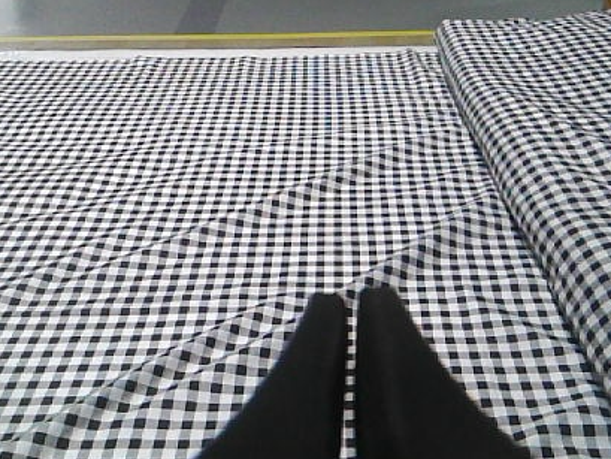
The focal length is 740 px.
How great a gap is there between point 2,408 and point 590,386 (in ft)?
1.794

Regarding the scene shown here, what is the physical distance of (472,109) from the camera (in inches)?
43.64

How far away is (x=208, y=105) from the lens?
4.221 ft

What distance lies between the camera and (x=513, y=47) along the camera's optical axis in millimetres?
1257

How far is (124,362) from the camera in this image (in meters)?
0.762

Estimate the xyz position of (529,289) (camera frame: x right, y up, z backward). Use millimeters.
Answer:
(250, -67, -820)

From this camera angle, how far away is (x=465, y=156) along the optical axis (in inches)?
42.25

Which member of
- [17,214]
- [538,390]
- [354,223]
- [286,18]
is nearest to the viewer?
[538,390]

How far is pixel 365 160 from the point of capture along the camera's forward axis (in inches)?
42.42

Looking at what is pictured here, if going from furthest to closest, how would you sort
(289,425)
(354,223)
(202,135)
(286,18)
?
(286,18), (202,135), (354,223), (289,425)

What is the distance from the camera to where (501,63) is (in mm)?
1204

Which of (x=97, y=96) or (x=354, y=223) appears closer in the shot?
(x=354, y=223)

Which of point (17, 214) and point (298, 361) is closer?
point (298, 361)

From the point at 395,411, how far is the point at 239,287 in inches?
30.56

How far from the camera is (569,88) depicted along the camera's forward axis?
1.093m

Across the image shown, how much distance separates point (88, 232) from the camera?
37.90 inches

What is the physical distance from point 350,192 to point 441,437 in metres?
0.939

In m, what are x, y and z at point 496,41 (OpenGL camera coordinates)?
(0.346, 0.340, -1.292)

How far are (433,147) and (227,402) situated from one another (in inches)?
21.83

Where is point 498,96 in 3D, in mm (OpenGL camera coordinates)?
(291, 200, -1086)

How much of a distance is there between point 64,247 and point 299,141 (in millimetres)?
388

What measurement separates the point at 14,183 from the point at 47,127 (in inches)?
7.19

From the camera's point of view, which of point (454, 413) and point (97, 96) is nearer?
point (454, 413)
